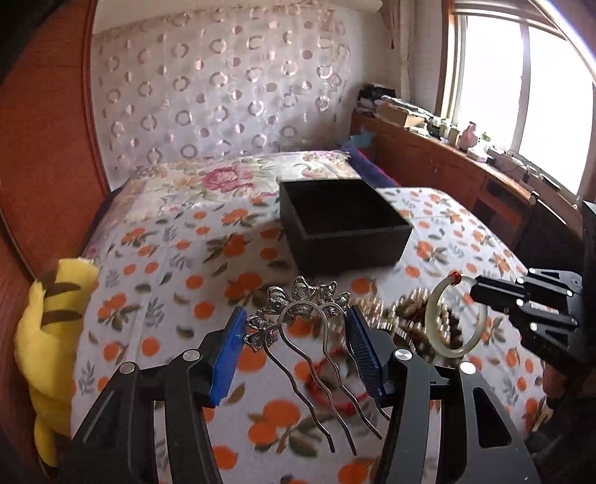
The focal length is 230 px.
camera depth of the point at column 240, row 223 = 319 millimeters.
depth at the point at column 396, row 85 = 1609 millimeters.
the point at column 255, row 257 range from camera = 268 millimeters.
